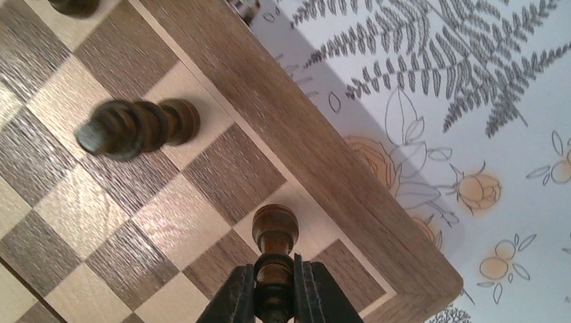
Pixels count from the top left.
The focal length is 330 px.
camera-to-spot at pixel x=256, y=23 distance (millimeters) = 144
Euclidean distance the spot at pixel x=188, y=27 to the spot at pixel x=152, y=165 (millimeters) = 55
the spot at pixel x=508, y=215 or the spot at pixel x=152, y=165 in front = spot at pixel x=152, y=165
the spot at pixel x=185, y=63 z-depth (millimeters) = 124
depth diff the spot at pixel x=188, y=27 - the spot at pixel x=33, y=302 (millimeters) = -21
